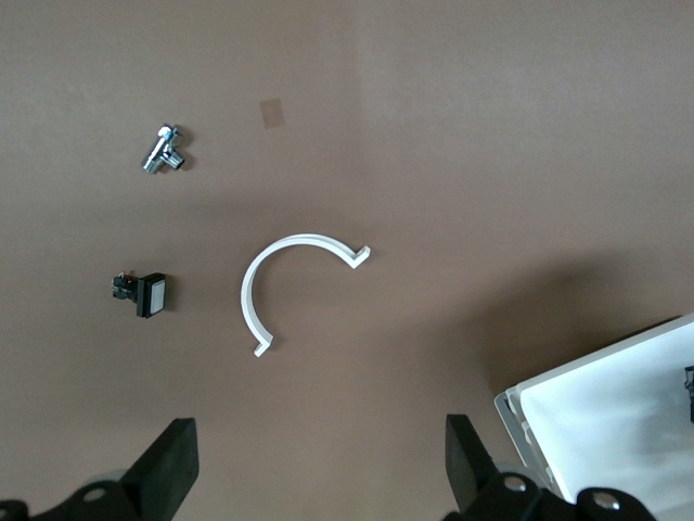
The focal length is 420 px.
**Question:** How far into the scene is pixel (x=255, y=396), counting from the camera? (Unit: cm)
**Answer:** 57.7

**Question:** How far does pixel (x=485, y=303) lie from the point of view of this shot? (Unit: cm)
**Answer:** 53.3

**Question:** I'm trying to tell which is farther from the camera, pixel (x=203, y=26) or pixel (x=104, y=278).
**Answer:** pixel (x=104, y=278)

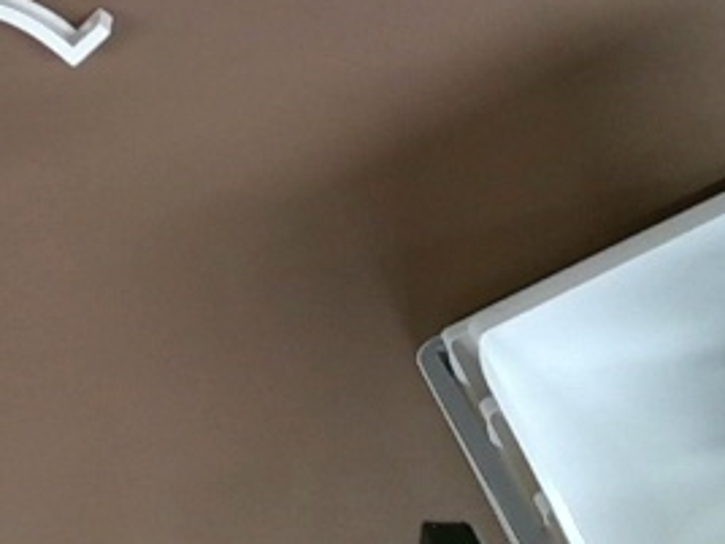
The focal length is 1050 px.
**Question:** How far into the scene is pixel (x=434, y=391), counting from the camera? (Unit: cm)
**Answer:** 60.7

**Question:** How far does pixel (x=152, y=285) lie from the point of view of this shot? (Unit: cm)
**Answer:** 57.2

